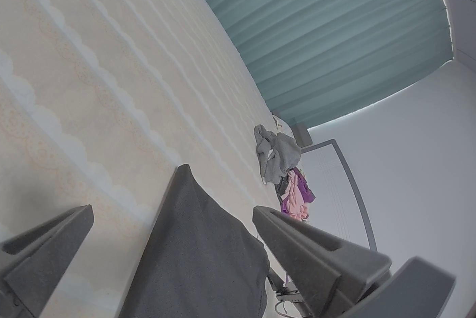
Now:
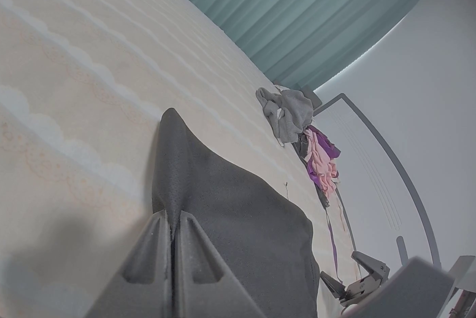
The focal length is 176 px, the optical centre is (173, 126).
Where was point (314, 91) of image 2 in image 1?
[308, 130]
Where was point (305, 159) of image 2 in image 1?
[282, 197]
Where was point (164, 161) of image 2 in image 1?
[179, 206]
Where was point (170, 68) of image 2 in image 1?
[191, 109]
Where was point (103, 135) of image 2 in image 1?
[139, 181]
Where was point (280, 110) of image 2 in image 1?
[271, 151]
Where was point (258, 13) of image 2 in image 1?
[276, 43]
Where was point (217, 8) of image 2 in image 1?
[239, 28]
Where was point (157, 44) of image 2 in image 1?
[184, 82]
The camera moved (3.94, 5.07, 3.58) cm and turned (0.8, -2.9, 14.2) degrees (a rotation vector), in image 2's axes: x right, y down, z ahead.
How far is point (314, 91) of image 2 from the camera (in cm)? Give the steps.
Match in image 1: (308, 130)
Lens distortion: too large to triangulate
Estimated depth ≈ 144.7 cm
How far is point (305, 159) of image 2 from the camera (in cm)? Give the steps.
Match in image 1: (282, 197)
Lens distortion: too large to triangulate
Estimated depth ≈ 52.2 cm
